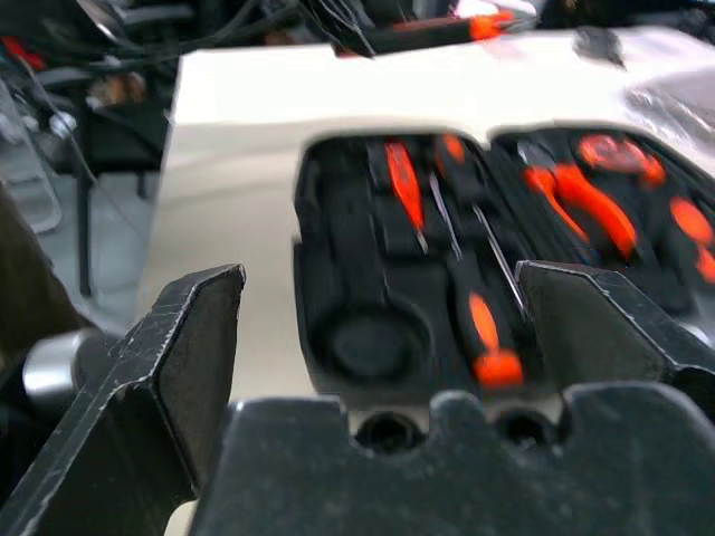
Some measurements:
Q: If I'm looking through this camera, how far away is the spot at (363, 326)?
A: around 22.3 cm
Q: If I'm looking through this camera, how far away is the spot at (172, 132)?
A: around 43.0 cm
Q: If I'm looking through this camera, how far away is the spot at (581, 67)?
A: around 59.4 cm
